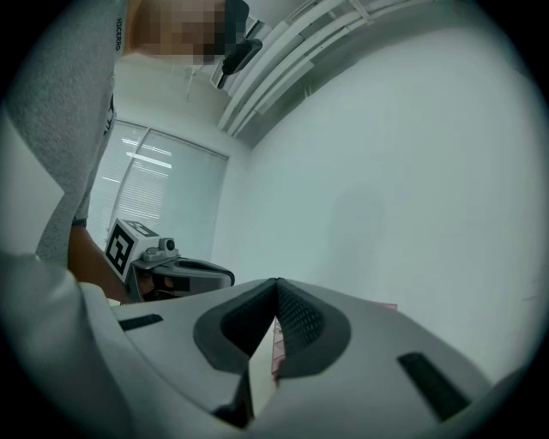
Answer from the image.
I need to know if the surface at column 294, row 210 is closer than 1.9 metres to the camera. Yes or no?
yes
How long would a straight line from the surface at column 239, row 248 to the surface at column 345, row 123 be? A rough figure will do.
1.34 metres
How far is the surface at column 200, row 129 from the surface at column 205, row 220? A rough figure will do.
1.10 metres
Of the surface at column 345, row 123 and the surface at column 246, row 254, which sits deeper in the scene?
the surface at column 246, row 254
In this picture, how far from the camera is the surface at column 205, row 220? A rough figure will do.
1.28 metres
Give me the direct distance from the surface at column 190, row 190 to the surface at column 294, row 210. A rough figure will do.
1.10 metres
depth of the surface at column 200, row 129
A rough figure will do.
1.26 metres
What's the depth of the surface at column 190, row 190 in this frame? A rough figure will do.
1.20 metres
